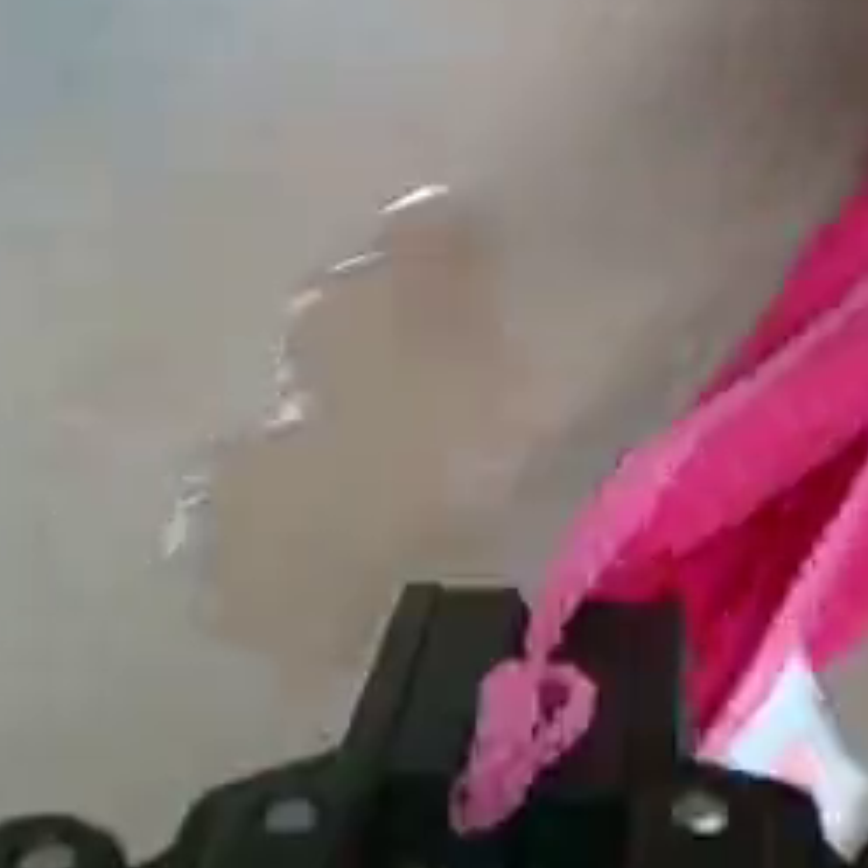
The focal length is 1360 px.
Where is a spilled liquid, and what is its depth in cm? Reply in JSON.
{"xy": [372, 470], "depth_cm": 33.2}
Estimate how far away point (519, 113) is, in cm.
29.3
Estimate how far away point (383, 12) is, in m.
0.285
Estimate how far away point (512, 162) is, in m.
0.297
